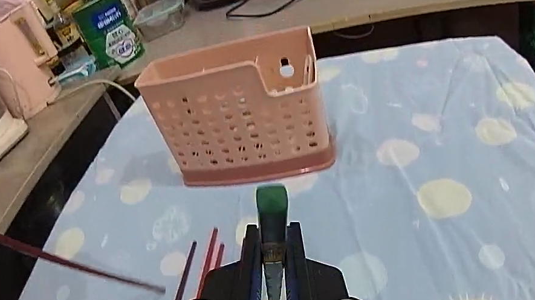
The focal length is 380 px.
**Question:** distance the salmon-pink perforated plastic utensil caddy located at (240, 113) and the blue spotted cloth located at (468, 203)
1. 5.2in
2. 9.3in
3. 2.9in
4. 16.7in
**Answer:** 2

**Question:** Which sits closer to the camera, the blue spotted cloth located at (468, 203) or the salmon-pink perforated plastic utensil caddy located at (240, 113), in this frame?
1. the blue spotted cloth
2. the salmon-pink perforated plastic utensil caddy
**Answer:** 1

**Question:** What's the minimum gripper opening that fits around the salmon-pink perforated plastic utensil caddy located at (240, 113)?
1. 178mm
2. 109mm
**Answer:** 1

